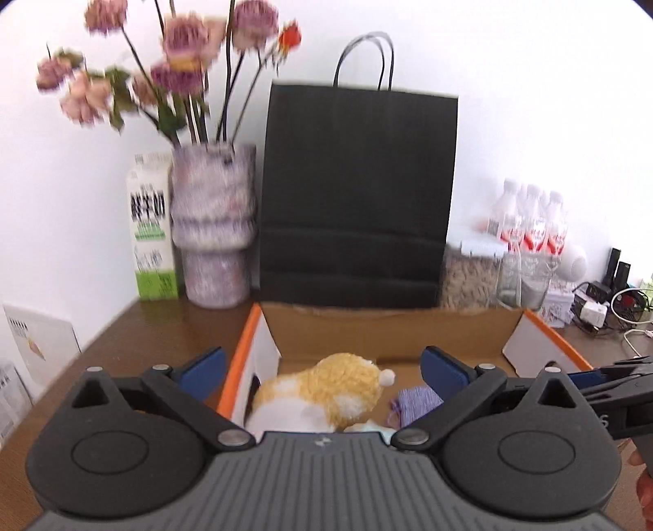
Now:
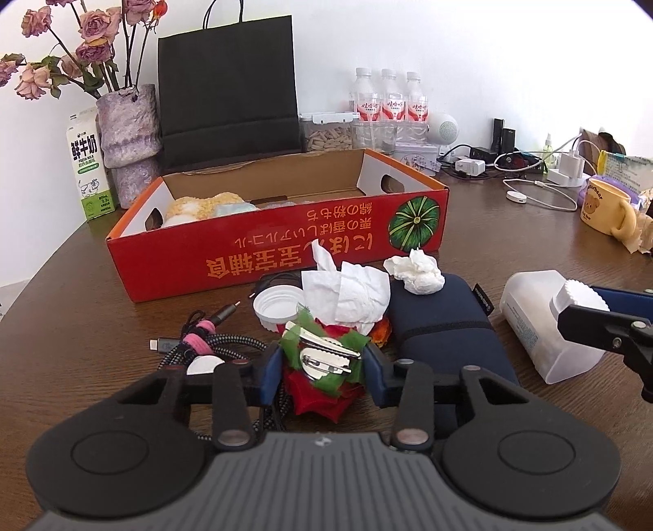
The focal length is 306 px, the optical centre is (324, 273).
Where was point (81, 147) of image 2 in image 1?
[143, 204]
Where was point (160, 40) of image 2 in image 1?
[274, 86]
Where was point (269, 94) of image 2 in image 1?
[415, 203]
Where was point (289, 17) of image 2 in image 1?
[455, 101]
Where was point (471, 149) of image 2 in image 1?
[589, 285]
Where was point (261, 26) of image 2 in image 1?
[418, 104]
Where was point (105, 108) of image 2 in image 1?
[184, 164]
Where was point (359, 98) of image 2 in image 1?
[505, 220]
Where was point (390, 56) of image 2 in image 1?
[536, 167]
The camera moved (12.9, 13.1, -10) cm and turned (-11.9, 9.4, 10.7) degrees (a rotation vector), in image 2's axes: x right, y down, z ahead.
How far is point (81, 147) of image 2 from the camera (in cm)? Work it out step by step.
Same point in image 1: (143, 204)
Lens distortion: too large to triangulate
Estimated depth ≈ 42.5 cm
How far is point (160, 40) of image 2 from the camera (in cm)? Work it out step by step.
Same point in image 1: (274, 86)
Lens distortion: too large to triangulate
Estimated depth ≈ 37.0 cm
